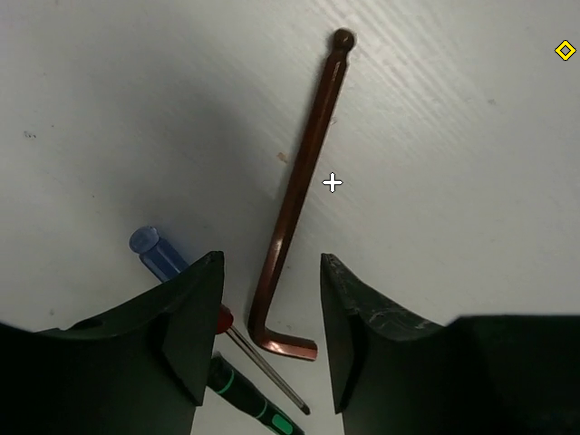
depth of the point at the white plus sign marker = 18 cm.
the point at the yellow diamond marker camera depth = 16 cm.
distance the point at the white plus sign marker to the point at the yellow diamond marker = 12 cm.
